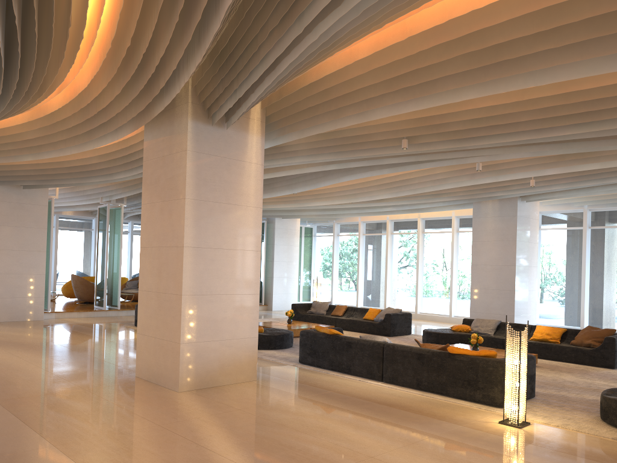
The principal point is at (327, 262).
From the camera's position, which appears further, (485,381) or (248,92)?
(485,381)

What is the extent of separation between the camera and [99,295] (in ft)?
54.1

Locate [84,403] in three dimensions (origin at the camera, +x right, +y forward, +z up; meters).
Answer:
(-2.81, 6.19, -1.64)

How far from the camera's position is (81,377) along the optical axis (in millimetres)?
7602

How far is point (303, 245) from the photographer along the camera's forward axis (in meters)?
21.9

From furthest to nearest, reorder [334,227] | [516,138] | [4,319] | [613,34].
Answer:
[334,227] → [4,319] → [516,138] → [613,34]

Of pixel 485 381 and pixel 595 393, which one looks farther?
pixel 595 393

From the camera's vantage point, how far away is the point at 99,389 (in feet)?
22.7

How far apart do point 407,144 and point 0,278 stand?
11.5m

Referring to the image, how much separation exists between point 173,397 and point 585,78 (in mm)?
6219

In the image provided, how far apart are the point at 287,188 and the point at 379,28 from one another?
8.43m

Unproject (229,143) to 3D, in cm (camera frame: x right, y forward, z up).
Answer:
(-135, 736, 163)

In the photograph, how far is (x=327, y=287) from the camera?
71.8 feet

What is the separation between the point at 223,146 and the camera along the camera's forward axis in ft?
23.9

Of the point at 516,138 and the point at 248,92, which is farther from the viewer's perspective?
the point at 516,138

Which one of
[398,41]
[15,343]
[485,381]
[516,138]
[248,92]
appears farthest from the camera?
[15,343]

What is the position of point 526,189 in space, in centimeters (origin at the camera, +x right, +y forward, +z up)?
(448, 1198, 163)

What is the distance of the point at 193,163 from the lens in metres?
6.98

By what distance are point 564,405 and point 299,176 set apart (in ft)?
25.7

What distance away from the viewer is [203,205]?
7.09 m

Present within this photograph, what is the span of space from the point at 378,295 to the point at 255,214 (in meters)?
12.7

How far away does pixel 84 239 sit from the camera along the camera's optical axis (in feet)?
74.7

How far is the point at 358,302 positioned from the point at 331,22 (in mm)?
16682
